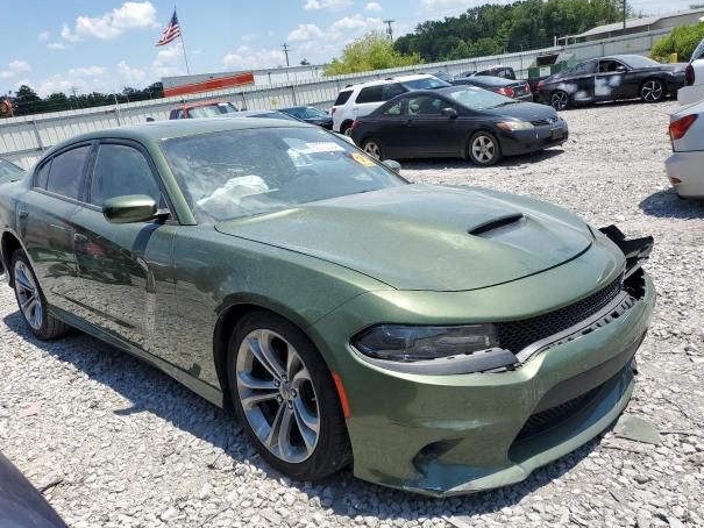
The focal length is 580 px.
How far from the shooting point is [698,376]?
3.03 meters

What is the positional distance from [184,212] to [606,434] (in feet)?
7.41

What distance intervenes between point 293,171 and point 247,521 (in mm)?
1893

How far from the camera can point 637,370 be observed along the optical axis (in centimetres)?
287

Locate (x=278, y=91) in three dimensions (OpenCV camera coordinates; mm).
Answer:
(-3668, -8643, 29181)

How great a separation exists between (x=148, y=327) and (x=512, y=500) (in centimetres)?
201

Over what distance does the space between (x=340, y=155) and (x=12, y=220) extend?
105 inches

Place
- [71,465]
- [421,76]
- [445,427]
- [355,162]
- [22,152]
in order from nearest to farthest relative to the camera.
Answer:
[445,427] → [71,465] → [355,162] → [421,76] → [22,152]

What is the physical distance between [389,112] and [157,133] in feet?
29.3

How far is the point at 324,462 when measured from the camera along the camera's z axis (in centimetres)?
234

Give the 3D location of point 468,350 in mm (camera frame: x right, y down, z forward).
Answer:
(414, 309, 2079)

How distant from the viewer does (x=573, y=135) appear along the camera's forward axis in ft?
40.0

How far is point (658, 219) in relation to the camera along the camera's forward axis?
19.1 feet

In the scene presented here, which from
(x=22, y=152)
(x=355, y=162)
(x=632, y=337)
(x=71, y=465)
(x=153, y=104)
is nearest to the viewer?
(x=632, y=337)

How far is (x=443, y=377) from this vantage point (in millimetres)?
2017

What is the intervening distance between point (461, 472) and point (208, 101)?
90.8 ft

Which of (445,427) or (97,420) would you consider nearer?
(445,427)

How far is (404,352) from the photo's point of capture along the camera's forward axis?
2.06 metres

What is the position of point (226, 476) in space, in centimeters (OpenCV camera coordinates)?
(-58, 97, 266)

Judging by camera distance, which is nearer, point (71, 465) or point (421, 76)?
point (71, 465)

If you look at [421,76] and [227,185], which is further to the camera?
[421,76]

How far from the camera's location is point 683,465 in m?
2.40

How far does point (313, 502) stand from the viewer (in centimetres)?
241
